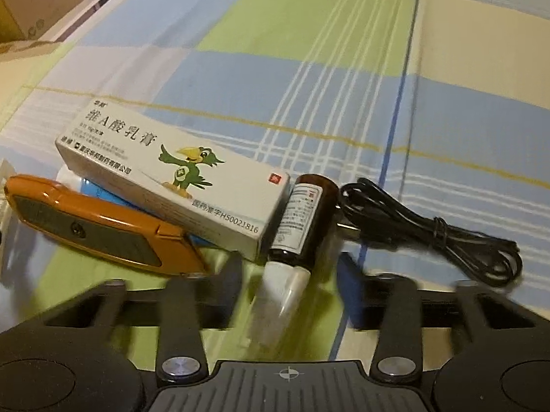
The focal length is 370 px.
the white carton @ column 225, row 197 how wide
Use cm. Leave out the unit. 4.4
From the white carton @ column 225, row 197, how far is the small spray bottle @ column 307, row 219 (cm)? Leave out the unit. 3.9
